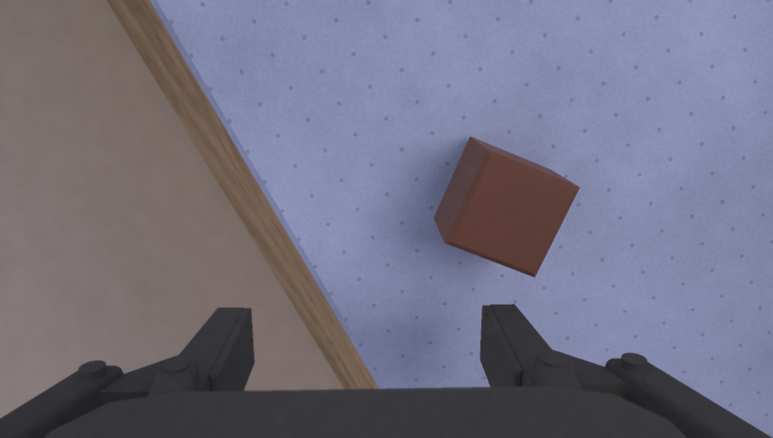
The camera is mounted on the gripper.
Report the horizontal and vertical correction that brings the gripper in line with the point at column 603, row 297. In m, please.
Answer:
right: 0.067 meters / up: 0.000 meters
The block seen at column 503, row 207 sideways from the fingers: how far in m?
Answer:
right: 0.031 meters
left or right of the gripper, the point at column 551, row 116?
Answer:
right
